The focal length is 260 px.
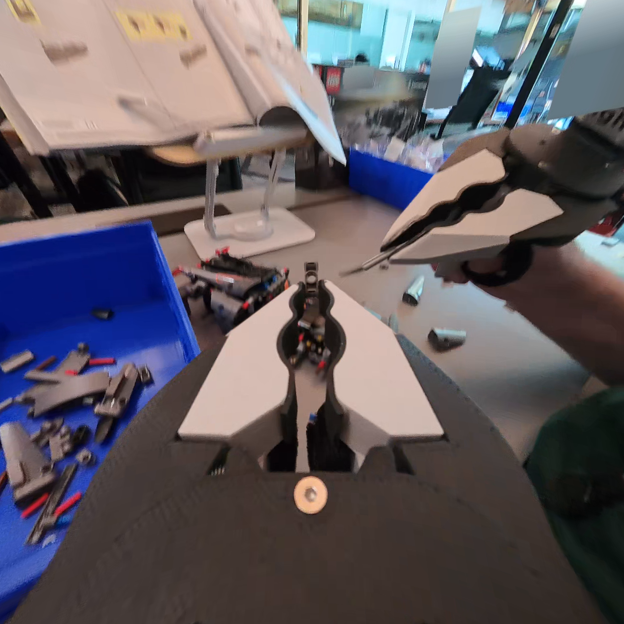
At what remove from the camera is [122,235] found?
31.3cm

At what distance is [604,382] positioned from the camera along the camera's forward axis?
0.30 metres

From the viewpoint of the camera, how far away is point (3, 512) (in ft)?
0.62

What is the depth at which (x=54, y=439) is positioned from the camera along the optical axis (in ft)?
0.73

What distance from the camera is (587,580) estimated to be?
0.15 metres

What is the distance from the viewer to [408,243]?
0.484ft

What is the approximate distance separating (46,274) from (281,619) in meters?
0.40

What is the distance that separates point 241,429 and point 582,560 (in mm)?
229

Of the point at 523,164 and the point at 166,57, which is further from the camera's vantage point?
the point at 166,57

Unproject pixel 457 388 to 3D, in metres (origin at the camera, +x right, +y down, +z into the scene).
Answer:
(0.041, 0.022, 0.075)

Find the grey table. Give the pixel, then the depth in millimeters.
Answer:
[492,364], 317 millimeters

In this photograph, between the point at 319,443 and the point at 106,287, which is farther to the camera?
the point at 106,287

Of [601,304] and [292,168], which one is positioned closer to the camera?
[601,304]

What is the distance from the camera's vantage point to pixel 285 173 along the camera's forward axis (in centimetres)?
287.4

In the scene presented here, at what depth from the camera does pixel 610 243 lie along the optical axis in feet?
1.92

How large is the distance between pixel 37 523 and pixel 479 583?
279 mm

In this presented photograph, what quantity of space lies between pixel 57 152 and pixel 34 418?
24.9 cm

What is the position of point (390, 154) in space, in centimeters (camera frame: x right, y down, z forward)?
(19.0, -38.0, 64.0)

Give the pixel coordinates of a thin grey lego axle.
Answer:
(359, 266)
